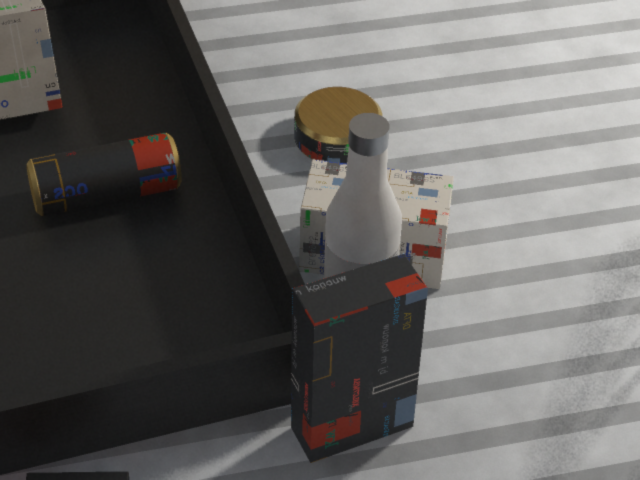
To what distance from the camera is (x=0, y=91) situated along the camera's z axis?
1378mm

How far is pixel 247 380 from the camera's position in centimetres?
114.2

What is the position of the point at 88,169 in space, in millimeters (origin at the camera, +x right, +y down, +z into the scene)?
(-208, -63, 1301)

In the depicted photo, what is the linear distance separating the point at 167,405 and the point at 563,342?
345 millimetres

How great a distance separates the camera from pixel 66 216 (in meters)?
1.33

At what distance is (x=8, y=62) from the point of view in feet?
4.49

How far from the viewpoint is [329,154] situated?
4.512ft

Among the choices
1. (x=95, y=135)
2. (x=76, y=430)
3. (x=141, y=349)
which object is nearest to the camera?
(x=76, y=430)

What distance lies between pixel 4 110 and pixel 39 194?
0.450 feet

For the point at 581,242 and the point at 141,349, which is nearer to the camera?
the point at 141,349

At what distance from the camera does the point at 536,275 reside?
129.1 cm

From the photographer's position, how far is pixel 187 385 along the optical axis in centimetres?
112.3

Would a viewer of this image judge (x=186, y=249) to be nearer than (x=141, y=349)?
No

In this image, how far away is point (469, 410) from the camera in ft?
3.87

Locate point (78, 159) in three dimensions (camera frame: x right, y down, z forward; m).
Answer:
(-0.217, -0.072, 1.304)

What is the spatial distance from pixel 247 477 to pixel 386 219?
0.23 m

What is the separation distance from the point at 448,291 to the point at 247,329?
7.16 inches
